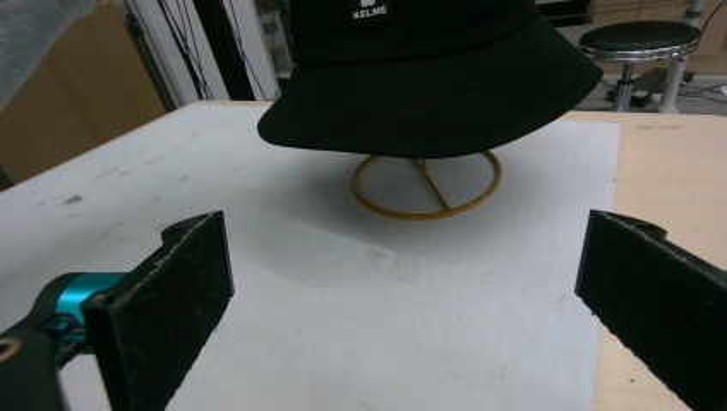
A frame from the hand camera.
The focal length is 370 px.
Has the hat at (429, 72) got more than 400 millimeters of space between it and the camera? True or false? false
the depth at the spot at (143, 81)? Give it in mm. The depth is 1953 millimeters.
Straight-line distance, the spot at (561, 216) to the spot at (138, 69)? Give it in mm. roughly 2216 millimeters
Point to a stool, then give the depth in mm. (645, 41), 1100 millimeters
